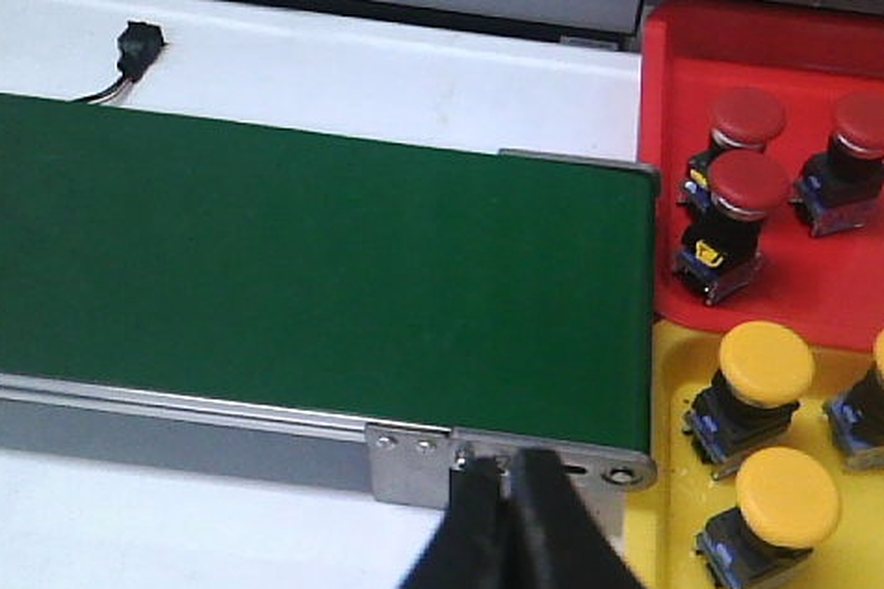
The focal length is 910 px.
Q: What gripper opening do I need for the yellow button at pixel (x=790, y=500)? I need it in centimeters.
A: 3.6
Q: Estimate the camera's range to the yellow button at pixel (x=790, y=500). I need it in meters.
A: 0.332
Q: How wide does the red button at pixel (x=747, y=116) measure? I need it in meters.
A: 0.035
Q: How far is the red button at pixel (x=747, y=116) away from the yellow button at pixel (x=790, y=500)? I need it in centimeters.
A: 20.2
